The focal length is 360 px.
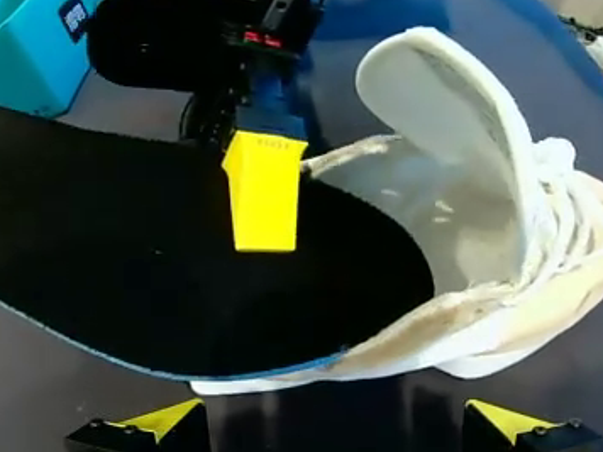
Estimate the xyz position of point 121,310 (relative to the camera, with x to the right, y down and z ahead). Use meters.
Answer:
(-0.052, 0.023, 0.092)

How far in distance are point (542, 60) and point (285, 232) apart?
1.267 feet

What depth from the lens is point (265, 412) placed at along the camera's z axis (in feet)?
0.583

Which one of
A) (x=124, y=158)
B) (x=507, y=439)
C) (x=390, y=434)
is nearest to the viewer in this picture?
(x=507, y=439)

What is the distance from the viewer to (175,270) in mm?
105

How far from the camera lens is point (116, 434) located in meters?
0.066

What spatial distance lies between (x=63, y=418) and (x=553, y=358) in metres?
0.329

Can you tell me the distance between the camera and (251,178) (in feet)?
0.390

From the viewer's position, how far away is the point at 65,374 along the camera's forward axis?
0.195 metres

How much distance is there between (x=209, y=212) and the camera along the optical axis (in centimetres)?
12.0

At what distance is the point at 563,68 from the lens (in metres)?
0.304

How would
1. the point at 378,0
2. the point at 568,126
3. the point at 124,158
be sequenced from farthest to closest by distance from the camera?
the point at 378,0 → the point at 568,126 → the point at 124,158

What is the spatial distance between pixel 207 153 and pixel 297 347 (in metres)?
0.078

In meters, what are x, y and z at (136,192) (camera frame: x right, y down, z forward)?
(-0.056, -0.013, 0.112)

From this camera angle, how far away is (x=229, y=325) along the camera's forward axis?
0.339 feet

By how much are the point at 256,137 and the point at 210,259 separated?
0.141 feet

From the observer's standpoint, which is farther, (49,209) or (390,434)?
(390,434)

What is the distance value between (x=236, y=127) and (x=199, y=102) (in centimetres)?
8.1

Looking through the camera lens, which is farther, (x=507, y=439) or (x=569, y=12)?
(x=569, y=12)

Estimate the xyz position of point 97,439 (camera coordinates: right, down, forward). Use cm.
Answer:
(-4.9, 4.6, 6.2)

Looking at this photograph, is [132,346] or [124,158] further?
[124,158]

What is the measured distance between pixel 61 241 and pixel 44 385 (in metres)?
0.184

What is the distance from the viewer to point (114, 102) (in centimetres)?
31.8
